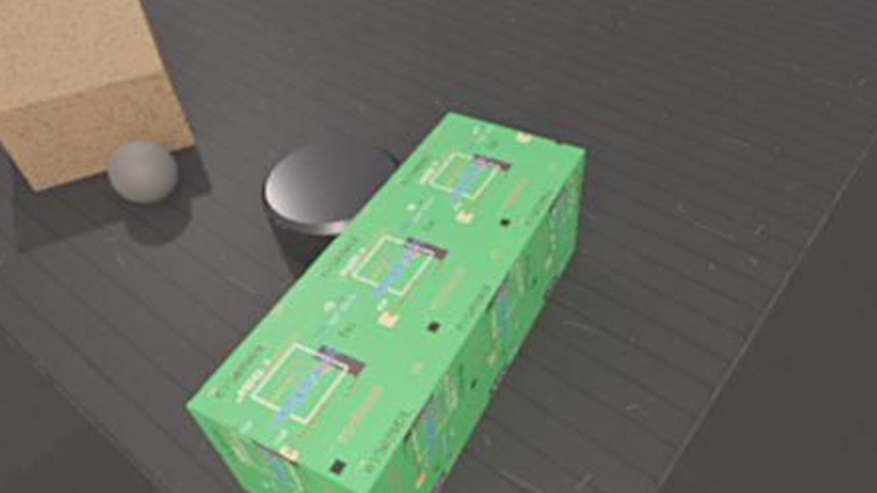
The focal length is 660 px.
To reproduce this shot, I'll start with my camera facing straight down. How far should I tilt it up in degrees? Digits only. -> 44
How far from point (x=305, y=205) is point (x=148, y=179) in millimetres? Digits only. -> 113
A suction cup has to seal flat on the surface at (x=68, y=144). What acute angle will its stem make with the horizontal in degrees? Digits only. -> 0
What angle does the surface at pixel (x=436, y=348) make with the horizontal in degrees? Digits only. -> 0
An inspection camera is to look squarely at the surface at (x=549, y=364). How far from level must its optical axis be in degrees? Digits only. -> 90
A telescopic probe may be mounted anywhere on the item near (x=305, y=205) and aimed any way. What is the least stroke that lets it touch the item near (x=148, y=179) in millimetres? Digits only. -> 70
